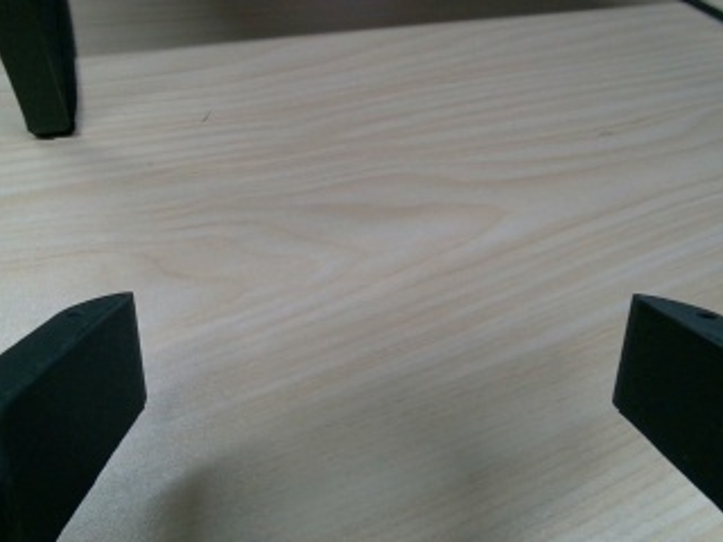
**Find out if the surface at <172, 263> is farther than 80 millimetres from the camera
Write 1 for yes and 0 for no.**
1

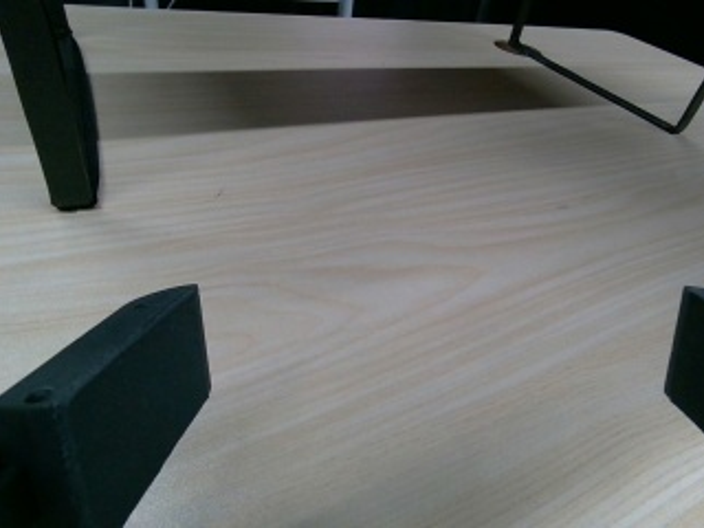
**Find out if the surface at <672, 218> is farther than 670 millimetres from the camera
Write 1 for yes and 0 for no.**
0

